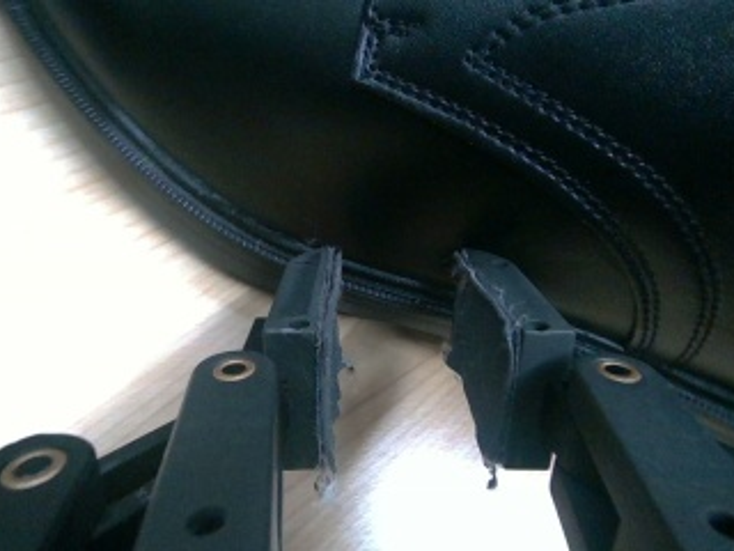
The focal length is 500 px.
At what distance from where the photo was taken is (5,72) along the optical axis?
0.452 feet

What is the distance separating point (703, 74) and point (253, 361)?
0.255ft

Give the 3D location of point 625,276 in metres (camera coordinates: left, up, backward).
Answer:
(-0.047, 0.000, -0.092)

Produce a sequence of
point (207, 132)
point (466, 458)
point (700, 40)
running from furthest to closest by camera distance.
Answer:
point (466, 458) > point (207, 132) > point (700, 40)

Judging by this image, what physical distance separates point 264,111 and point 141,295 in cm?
5.6

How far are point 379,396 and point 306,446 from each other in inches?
1.93

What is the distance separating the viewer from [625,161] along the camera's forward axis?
0.268 ft

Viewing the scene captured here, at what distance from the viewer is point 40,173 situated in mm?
129

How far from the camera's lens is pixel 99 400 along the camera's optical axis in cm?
10.8

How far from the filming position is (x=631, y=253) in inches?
3.53

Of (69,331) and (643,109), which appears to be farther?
(69,331)

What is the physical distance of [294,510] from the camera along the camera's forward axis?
0.108 metres

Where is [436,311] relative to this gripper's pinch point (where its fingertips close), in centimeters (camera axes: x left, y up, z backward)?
(-0.9, 0.0, 0.9)

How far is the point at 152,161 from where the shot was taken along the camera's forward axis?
0.108 m

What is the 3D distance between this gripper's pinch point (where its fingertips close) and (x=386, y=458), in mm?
36

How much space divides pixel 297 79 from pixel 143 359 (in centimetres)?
7.3

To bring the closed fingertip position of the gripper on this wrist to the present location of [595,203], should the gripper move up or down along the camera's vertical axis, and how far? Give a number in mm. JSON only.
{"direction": "up", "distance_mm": 20}

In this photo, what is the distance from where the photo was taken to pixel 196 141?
0.329 ft

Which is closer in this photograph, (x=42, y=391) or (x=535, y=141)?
(x=535, y=141)

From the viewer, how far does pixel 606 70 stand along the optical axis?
0.076 metres

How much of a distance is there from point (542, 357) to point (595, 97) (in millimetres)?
41

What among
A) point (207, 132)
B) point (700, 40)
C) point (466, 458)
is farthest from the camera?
point (466, 458)

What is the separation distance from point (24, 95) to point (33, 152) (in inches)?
0.79

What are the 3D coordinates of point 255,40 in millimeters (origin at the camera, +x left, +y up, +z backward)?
(19, 40, -84)

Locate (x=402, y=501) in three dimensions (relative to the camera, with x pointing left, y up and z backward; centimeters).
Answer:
(-0.8, -5.2, -11.4)

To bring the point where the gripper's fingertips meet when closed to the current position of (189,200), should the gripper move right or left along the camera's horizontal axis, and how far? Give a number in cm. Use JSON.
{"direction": "left", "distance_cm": 4.5}
